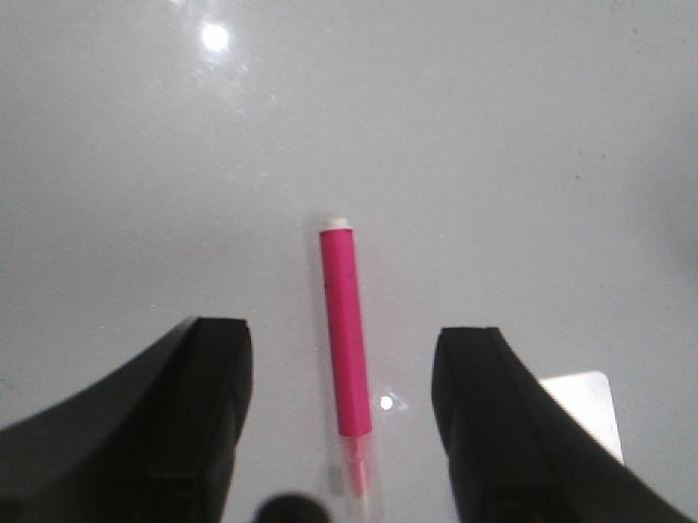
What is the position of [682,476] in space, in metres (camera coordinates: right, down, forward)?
(0.157, 0.113, 0.253)

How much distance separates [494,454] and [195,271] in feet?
0.652

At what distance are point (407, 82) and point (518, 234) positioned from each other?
0.305 feet

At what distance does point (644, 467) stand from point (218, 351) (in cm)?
23.8

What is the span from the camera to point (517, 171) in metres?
0.264

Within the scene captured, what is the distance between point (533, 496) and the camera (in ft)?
0.232

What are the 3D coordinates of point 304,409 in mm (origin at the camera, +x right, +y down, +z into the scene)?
(-21, 80, 248)

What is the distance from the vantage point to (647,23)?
0.904ft

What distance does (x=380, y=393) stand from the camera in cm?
25.0

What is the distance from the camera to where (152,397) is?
0.276 feet

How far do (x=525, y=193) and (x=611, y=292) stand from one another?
0.063 m

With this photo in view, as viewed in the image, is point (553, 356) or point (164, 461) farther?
point (553, 356)

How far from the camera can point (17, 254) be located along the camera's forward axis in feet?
0.816

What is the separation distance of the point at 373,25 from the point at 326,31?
0.024 metres

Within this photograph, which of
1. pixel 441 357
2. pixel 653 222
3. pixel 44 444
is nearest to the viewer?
pixel 44 444

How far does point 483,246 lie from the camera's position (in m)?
0.259

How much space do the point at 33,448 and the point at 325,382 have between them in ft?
0.618

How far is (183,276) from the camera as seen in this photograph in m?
0.251

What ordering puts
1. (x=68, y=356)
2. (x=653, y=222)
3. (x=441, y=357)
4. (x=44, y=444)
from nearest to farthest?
(x=44, y=444)
(x=441, y=357)
(x=68, y=356)
(x=653, y=222)

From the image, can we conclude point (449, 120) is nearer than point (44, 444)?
No

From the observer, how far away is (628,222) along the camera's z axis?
0.264 metres

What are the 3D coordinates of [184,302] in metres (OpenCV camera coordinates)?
(-0.077, 0.030, 0.250)
